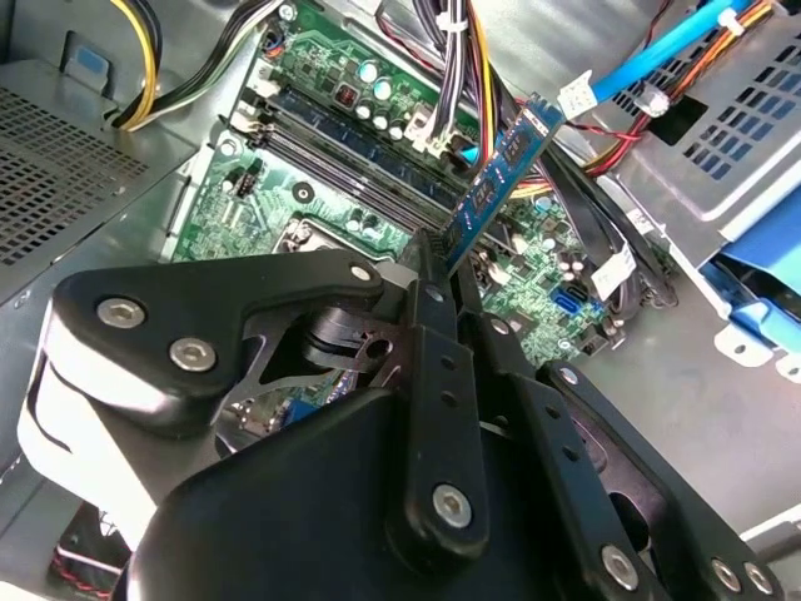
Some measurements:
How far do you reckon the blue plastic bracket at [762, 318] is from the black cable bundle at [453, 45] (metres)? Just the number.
0.127
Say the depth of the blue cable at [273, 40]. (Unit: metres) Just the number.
0.218
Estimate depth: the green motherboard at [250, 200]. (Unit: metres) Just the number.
0.270
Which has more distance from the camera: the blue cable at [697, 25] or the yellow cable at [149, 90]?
yellow cable
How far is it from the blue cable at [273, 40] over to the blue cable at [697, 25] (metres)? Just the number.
0.167
